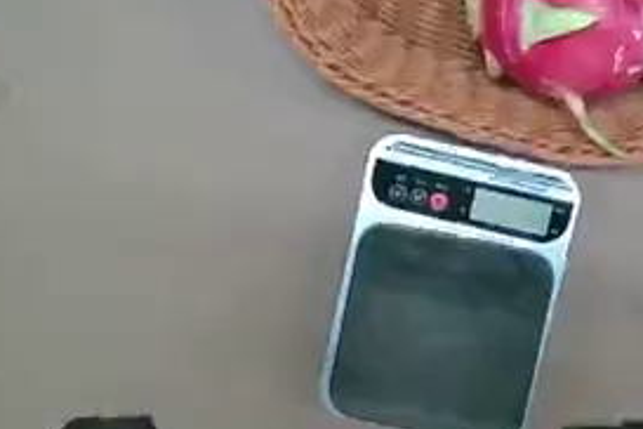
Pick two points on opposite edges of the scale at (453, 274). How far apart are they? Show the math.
Actual span ≈ 14.6 cm
Edge pixels: (344, 269), (551, 313)
Apparent span = √((551 - 344)² + (313 - 269)²) = 212 px
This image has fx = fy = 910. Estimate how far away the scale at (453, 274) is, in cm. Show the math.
Distance = focal length × actual span / apparent span = 910 × 14.6 / 212 = 62.7 cm
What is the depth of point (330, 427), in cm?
66.5
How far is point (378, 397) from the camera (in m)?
0.635
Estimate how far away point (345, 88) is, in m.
0.578
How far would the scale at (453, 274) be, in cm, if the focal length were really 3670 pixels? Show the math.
Distance = focal length × actual span / apparent span = 3670 × 14.6 / 212 = 252.7 cm
